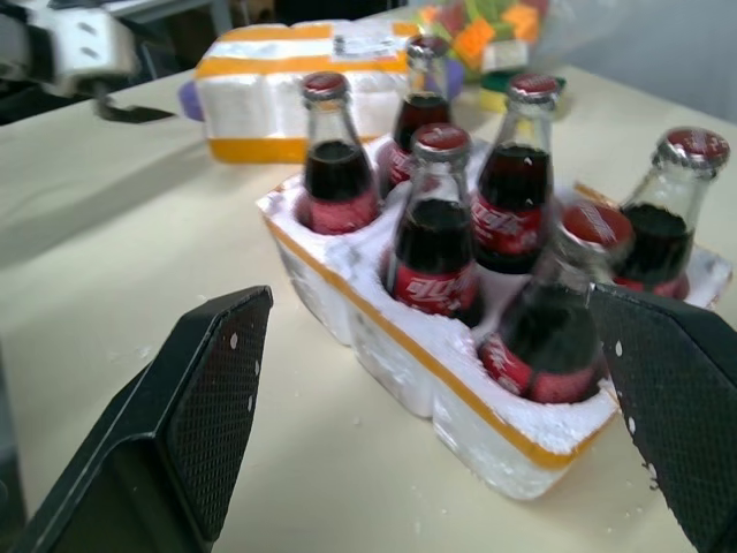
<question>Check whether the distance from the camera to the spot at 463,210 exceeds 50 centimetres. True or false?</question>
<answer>false</answer>
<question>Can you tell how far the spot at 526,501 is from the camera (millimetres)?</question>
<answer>268 millimetres</answer>
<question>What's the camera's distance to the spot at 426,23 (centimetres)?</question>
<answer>59.2 centimetres</answer>
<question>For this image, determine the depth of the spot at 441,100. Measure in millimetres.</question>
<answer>329 millimetres</answer>
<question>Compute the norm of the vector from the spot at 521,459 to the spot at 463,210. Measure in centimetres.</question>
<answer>12.3 centimetres</answer>
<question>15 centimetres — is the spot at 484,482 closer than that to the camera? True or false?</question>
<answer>false</answer>
